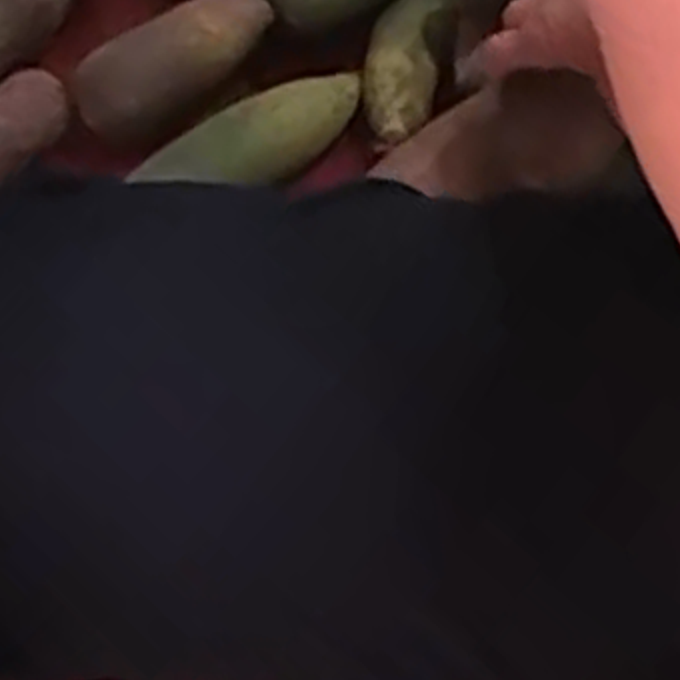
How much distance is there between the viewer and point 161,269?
1.102 ft

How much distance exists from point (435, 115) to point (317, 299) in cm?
54.1

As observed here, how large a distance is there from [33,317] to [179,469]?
5.5 centimetres

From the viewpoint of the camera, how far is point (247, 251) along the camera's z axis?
34.2 centimetres

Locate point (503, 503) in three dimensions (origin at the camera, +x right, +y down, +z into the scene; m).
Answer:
(0.045, 0.045, 0.367)

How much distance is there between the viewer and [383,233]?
0.354 metres

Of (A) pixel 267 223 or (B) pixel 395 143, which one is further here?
(B) pixel 395 143

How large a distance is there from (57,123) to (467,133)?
27.0cm

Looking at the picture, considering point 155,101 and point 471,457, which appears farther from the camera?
point 155,101

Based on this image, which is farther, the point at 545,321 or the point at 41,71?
the point at 41,71

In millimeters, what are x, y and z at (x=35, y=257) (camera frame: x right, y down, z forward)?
(-76, -21, 327)

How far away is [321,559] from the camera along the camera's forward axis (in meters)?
0.358

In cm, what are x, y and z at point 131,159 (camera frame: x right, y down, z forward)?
(-14.0, -12.1, 87.8)

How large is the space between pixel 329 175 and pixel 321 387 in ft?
1.754

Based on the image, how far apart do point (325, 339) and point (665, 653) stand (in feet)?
0.427

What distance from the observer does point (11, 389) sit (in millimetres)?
327

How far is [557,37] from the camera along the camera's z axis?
73.2 centimetres

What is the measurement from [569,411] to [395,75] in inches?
21.36

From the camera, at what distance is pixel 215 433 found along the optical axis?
1.137ft

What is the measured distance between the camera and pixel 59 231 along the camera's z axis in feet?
1.081

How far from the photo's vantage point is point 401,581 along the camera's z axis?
0.363 m
